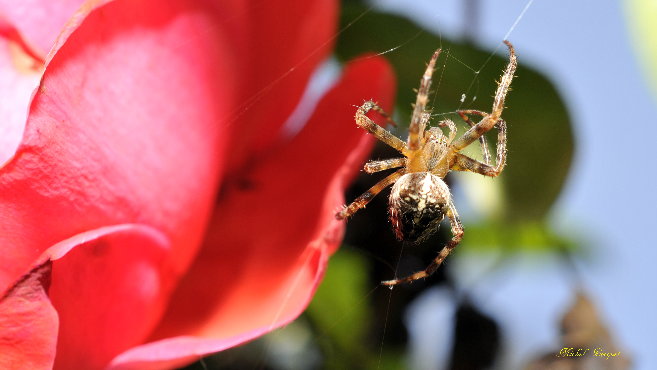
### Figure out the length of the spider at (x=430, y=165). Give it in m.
0.025 m.

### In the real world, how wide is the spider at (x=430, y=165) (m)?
0.014 m.

